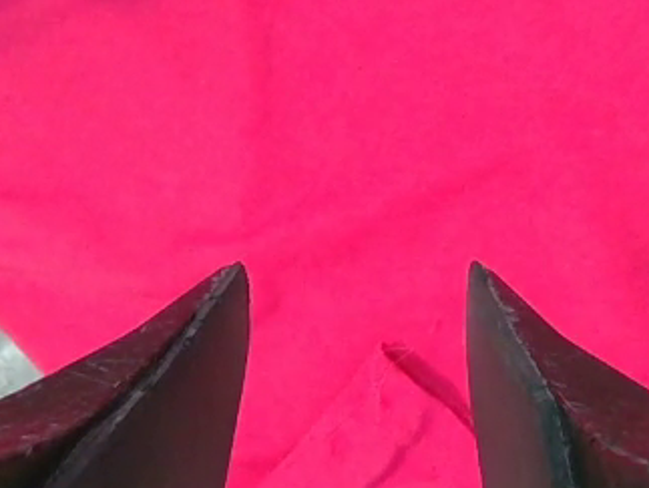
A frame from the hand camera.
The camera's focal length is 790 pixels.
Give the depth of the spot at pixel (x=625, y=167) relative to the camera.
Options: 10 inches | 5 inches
10 inches
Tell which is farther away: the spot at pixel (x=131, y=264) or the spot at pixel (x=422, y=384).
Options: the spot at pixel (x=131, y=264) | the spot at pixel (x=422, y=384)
the spot at pixel (x=131, y=264)
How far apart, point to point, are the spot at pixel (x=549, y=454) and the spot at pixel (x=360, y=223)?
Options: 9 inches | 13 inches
9 inches
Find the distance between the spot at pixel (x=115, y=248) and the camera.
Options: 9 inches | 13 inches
13 inches
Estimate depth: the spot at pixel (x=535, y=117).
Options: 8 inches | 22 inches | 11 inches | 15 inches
11 inches
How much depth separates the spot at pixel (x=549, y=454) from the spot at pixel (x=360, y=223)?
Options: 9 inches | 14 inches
9 inches
